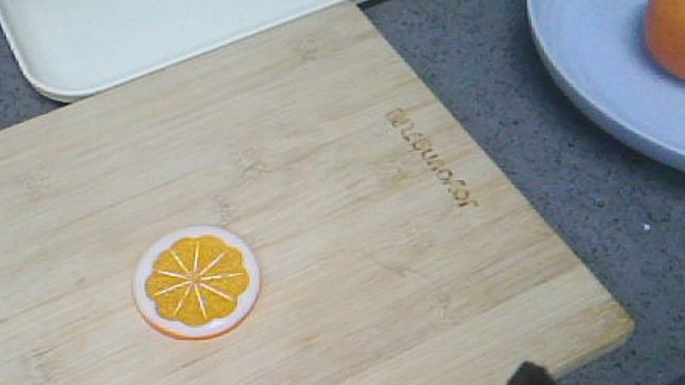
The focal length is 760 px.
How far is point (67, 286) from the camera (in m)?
0.34
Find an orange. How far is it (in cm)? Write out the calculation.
Position in the image: (196, 281)
Edge pixels: (134, 282), (259, 282)
Span in pixels = 259 − 134 = 125 px
Real span ≈ 5.6 cm
Depth = focal length × real span ÷ span in pixels = 760 × 5.6 ÷ 125 = 34.0 cm
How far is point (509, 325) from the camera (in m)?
0.33
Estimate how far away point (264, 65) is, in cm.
40.9
